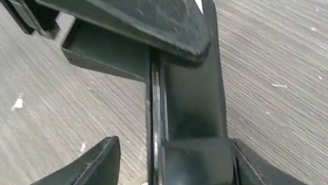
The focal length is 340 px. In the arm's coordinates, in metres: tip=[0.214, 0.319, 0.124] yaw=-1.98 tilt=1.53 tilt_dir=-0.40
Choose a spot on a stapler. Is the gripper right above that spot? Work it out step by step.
Stapler: at (186, 109)
Where the gripper would land: (171, 145)
Gap right in the picture ≈ 0.012 m
Gap up in the picture ≈ -0.001 m
Picture right, in the arm's axes = (cos(yaw), sin(yaw)) = (cos(-1.98), sin(-1.98)) = (-0.398, -0.917)
Picture up, in the arm's axes = (-sin(yaw), cos(yaw)) = (0.917, -0.398)
Move = gap right × picture right + gap up × picture up = 0.012 × (-0.398, -0.917) + (-0.001) × (0.917, -0.398) = (-0.006, -0.011) m
Goal = tip + move = (0.214, 0.319) + (-0.006, -0.011) = (0.208, 0.308) m
Distance to move = √((-0.006)² + (-0.011)²) = 0.013 m
Lined up (within 0.02 m)? 0.013 < 0.02, so yes
